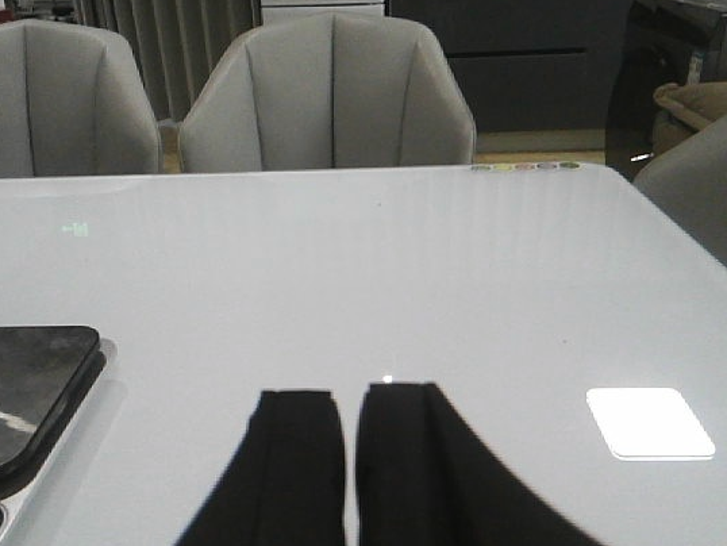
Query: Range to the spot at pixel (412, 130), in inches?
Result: 43.3
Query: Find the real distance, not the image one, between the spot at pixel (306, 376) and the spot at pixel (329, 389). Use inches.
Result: 1.2
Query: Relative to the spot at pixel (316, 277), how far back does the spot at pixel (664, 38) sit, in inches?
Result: 51.1
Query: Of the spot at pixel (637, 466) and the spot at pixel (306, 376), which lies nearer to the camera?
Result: spot at pixel (637, 466)
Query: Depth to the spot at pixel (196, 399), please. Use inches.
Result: 17.6
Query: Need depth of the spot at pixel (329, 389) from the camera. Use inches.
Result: 17.6
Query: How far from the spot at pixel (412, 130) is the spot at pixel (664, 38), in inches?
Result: 46.7
